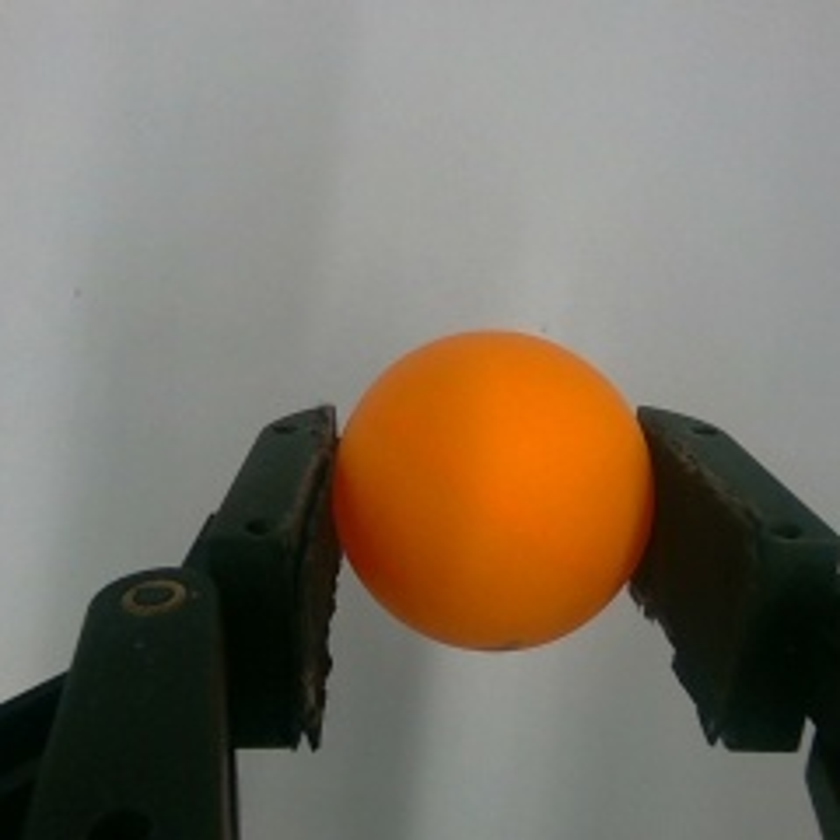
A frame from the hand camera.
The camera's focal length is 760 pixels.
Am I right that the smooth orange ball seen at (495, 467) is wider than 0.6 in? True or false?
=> True.
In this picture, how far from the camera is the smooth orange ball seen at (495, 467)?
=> 7.4 cm.
